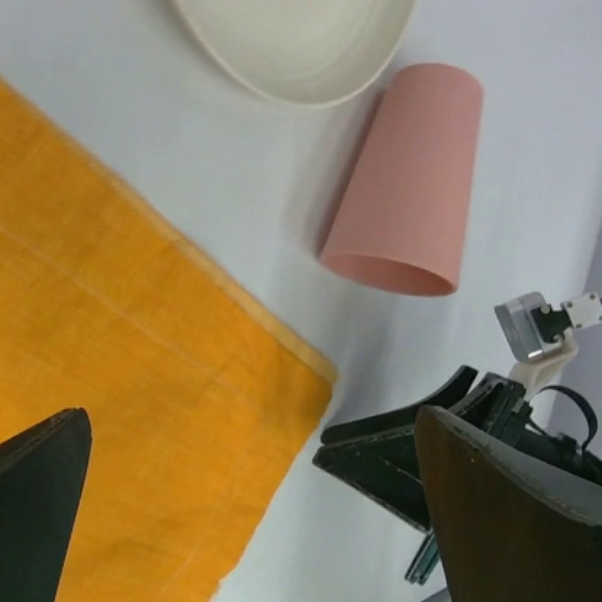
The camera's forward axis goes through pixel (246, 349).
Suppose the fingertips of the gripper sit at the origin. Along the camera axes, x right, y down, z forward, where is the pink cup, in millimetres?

(82, -80, 168)

